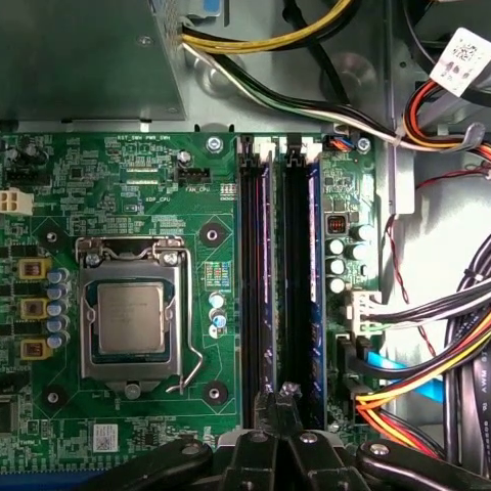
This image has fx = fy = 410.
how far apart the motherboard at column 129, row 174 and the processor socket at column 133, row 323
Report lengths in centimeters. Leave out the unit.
7

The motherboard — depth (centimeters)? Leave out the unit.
19

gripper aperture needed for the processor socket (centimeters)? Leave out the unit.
3

